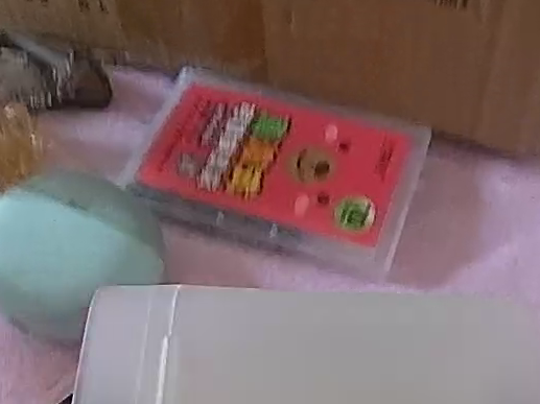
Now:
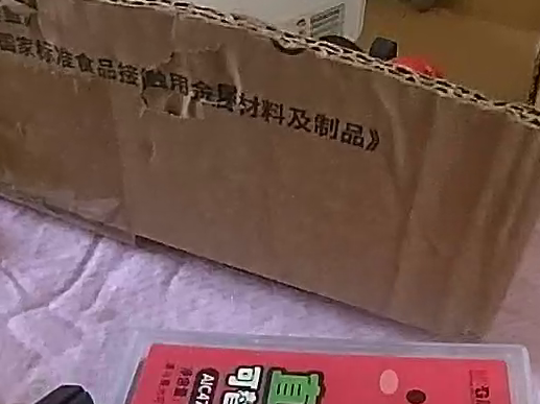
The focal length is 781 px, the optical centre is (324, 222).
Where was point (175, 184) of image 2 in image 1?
[309, 43]
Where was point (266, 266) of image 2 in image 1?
[380, 105]
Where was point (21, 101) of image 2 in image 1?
out of view
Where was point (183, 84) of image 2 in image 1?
out of view
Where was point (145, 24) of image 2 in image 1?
out of view
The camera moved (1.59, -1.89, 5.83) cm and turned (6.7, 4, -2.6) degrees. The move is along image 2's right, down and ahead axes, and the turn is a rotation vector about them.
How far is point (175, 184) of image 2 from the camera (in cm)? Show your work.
In image 1: (309, 43)
Lens distortion: small
With the camera's turn undone = (309, 43) rotated by (-6.7, -4, 2.6) degrees = (261, 135)
Shift in x = 261 - 175 = 86 px
Pixels from centre = 261 - 324 = -63 px
Depth = (focal length * move right - pixels from centre * move ahead) / shift = (781 * 1.59 - (-63) * 5.83) / 86 = (1241.79 - (-367.29)) / 86 = 1609.08 / 86 = 18.7 cm
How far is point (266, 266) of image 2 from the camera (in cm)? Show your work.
In image 1: (380, 105)
Lens distortion: small
With the camera's turn undone = (380, 105) rotated by (-6.7, -4, 2.6) degrees = (328, 199)
Shift in y = 199 - 266 = -67 px
Pixels from centre = 199 - 222 = -23 px
Depth = (focal length * move down - pixels from centre * move ahead) / shift = (781 * (-1.89) - (-23) * 5.83) / (-67) = (-1476.09 - (-134.09)) / (-67) = -1342 / (-67) = 20.0 cm
